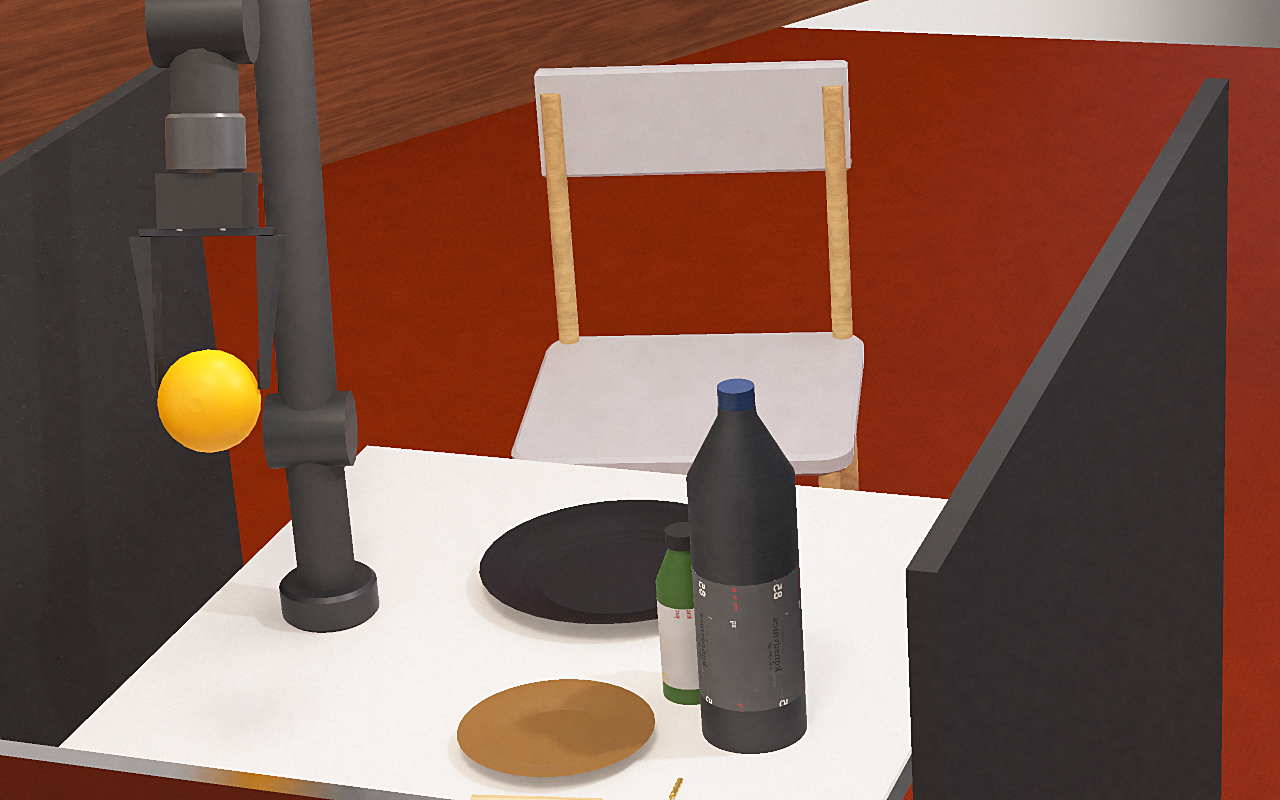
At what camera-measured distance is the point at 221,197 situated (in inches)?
93.50

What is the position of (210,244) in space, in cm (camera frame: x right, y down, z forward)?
(-84.2, -30.5, 620.7)

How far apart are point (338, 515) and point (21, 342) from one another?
1.124 feet

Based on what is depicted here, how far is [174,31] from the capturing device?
2.36 meters

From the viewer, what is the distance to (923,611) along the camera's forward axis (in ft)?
6.39

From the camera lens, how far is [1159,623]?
8.769ft

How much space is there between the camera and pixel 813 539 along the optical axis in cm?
296.7

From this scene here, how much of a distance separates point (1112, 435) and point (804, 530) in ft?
2.01

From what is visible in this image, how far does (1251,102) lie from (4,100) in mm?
2551

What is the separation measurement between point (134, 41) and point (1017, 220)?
1.77 m

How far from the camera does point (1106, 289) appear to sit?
7.711ft

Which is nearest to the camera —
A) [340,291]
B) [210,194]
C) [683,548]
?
[210,194]

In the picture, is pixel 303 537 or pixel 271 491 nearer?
pixel 303 537

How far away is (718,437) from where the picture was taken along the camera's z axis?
252.3cm

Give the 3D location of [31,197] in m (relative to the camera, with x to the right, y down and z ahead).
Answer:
(-0.557, -0.185, 2.898)

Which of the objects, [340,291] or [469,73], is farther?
[469,73]

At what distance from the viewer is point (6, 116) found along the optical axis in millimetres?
6109
